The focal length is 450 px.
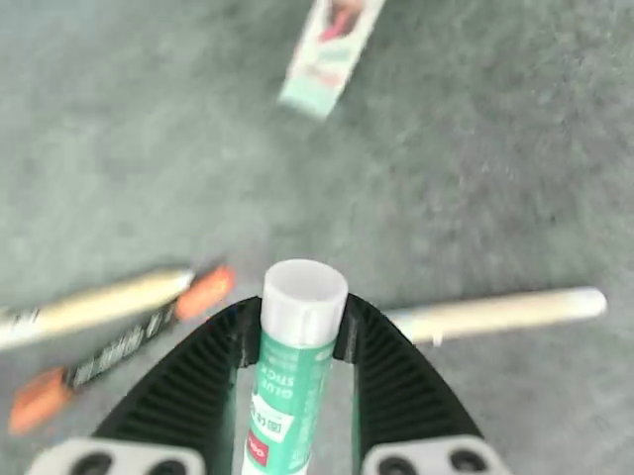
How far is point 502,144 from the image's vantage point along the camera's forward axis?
0.158m

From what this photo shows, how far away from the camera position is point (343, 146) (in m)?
0.161

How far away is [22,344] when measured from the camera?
0.720 feet

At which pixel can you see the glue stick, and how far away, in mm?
(297, 367), 119 mm

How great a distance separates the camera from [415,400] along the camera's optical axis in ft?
0.295

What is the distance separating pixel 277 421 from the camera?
12.5 centimetres

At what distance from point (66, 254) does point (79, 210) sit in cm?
2.4

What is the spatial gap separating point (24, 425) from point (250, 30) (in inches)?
8.16

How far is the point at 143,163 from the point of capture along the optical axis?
0.554 ft

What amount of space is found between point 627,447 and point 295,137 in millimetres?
231

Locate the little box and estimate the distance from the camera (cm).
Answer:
[330,53], 14.1 cm

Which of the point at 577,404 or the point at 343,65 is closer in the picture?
the point at 343,65

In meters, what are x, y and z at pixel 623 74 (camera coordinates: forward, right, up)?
(0.145, 0.101, 0.051)

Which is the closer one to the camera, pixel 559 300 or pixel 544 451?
pixel 559 300

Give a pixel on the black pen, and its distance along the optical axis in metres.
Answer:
(117, 354), 0.212 metres

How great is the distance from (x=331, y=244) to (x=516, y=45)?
94mm

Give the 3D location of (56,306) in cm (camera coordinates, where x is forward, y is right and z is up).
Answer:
(19.7, -11.1, -3.2)

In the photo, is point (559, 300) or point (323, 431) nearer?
point (559, 300)

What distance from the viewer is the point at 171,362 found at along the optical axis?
0.324ft

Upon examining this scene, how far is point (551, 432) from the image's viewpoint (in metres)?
0.226
